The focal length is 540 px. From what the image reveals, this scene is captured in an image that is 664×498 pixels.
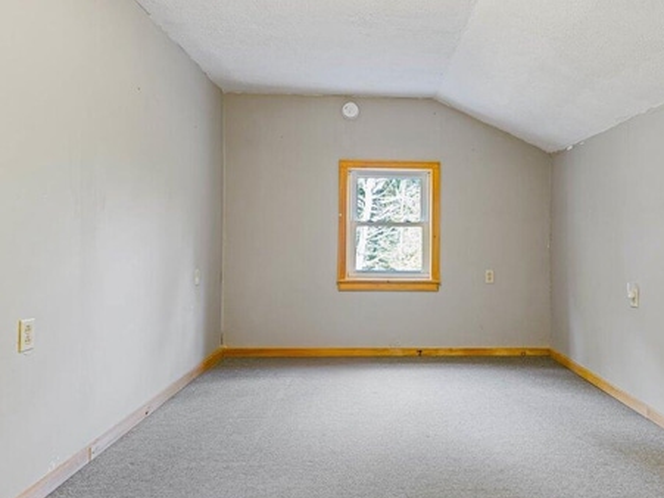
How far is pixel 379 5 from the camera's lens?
3.10 metres

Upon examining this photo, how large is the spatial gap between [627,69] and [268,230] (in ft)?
10.9

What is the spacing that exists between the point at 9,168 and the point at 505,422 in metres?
2.84

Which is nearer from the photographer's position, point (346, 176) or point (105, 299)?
point (105, 299)

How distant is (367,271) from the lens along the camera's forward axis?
527cm

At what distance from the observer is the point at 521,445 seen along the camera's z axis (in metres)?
2.82

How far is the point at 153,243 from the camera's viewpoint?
11.6 feet

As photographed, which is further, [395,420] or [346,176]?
[346,176]

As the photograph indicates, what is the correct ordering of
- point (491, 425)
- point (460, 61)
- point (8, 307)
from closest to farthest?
1. point (8, 307)
2. point (491, 425)
3. point (460, 61)

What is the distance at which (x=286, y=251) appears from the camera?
5.19 meters

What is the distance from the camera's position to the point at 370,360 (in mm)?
4978

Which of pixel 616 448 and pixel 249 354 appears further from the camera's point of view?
pixel 249 354

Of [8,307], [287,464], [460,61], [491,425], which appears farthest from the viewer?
[460,61]

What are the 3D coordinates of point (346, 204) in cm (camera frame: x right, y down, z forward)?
(15, -43, 517)

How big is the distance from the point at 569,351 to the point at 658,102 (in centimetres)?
234

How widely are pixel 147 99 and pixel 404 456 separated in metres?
2.57

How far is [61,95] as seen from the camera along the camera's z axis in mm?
2473

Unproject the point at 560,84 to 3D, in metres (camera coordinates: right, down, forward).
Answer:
(1.55, -1.11, 3.53)

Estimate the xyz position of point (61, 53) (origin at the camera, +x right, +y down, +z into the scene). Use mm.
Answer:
(-1180, -856, 2466)

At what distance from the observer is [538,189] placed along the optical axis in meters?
5.10

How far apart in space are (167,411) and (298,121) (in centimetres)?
289

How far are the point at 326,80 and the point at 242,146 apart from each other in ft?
3.59

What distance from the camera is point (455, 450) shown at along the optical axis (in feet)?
9.11
